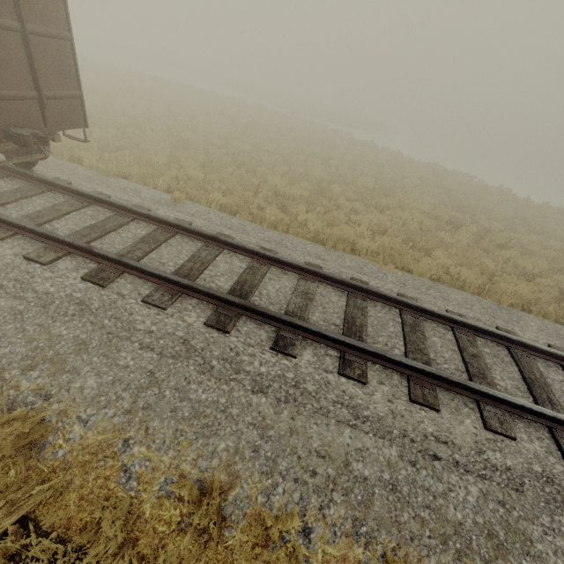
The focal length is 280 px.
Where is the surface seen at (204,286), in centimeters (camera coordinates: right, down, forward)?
(-119, 7, 429)

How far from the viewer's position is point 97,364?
337cm

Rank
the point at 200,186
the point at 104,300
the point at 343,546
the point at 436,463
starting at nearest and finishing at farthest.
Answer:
the point at 343,546, the point at 436,463, the point at 104,300, the point at 200,186

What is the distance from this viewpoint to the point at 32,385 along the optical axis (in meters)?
3.08

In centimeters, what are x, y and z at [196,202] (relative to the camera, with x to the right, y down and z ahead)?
(-245, -230, 812)

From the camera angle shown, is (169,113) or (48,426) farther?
(169,113)

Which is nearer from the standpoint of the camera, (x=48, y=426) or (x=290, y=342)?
(x=48, y=426)

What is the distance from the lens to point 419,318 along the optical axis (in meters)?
5.15

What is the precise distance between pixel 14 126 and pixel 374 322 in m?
7.03

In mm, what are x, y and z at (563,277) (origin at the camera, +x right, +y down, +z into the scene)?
(8955, -154, 8969)

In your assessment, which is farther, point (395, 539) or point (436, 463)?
point (436, 463)

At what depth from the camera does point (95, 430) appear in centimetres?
293

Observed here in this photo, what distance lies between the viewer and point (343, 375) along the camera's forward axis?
150 inches

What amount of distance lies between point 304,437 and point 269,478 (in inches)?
22.6

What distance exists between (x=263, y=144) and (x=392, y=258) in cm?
1038

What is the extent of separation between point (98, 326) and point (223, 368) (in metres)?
1.78

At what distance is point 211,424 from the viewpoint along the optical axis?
10.2ft

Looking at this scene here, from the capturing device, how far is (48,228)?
16.3 feet

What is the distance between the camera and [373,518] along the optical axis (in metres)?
2.77

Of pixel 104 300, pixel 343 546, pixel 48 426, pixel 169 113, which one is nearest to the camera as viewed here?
pixel 343 546

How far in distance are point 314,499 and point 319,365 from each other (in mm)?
1496

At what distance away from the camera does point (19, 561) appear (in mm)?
2428
